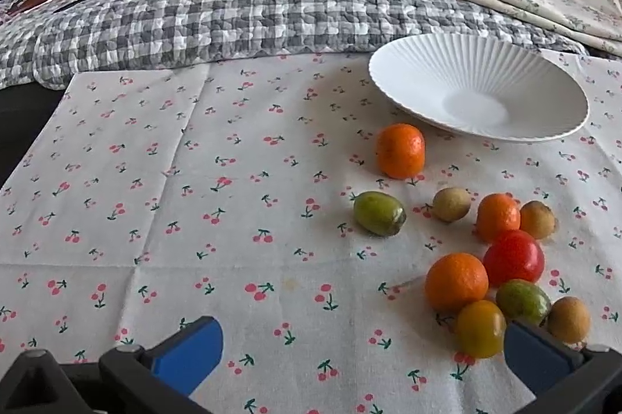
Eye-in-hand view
For the orange at x=457, y=281 versus the white ribbed bowl at x=486, y=87 in the camera frame, the vertical direction is down.
the depth move for the green fruit at x=380, y=213 to reach the white ribbed bowl at x=486, y=87, relative to the camera, is farther
Which way the green fruit at x=380, y=213 moves to reach the white ribbed bowl at x=486, y=87, left or right in the image: right.
Toward the white ribbed bowl at x=486, y=87, the green fruit at x=380, y=213 must move in the image in this vertical direction: up.
The orange at x=457, y=281 is the target; the vertical direction the cherry-print cloth at x=170, y=197 needs to travel in the image is down.
